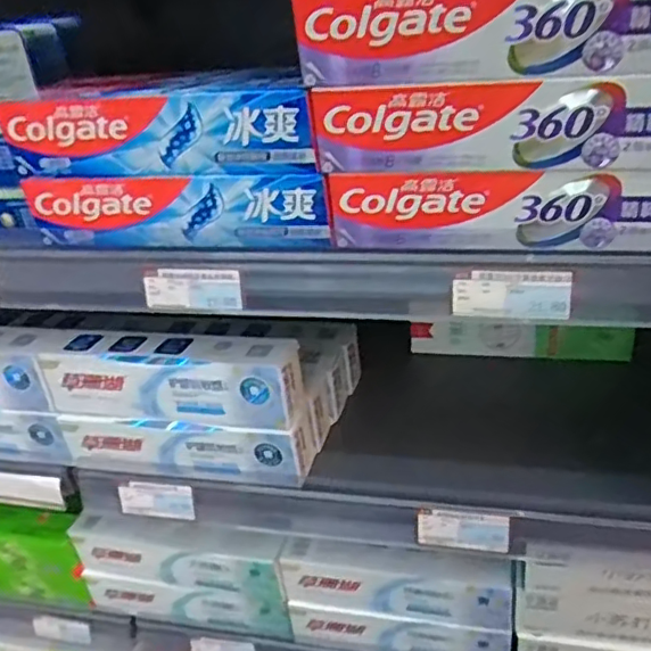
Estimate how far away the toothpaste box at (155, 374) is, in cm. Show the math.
Edge pixels: (40, 369), (303, 386)
True size ≈ 22.8 cm
Size in the image = √((303 - 40)² + (386 - 369)²) = 264 px
Focal length ≈ 650 px
Distance from the camera = focal length · true size / size in the image = 650 · 22.8 / 264 = 56.1 cm
